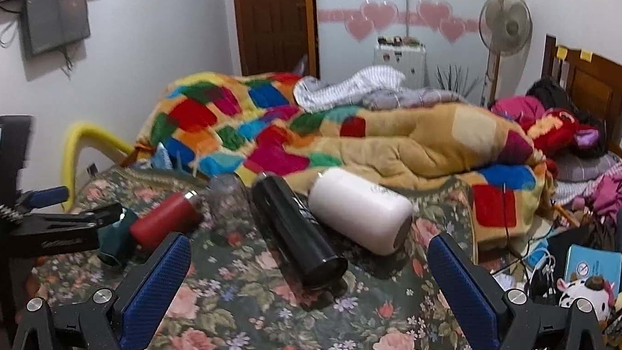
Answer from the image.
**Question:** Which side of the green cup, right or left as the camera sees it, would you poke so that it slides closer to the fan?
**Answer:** Left.

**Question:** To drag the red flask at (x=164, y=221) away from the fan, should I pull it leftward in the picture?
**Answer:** Yes.

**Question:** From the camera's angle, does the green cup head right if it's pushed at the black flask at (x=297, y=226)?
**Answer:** Yes.

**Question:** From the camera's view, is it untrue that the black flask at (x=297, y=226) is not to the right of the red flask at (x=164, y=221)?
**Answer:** Yes.

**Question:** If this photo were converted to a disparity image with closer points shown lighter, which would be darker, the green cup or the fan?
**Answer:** The fan.

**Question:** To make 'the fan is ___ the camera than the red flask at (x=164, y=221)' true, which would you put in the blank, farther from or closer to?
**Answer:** Farther from.

